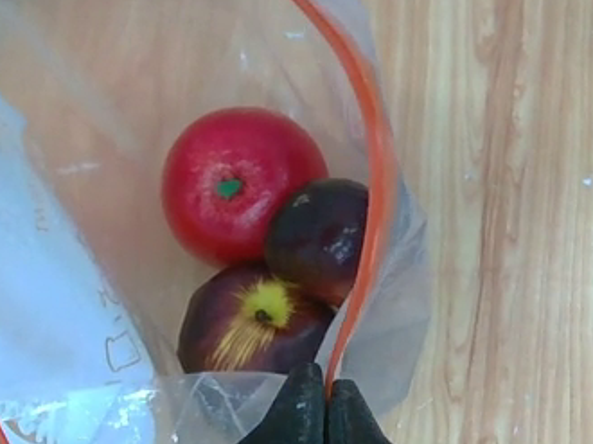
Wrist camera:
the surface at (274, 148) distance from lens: 303mm
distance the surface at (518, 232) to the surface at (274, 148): 135mm
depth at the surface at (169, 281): 379mm
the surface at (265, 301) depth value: 290mm
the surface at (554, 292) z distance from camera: 340mm
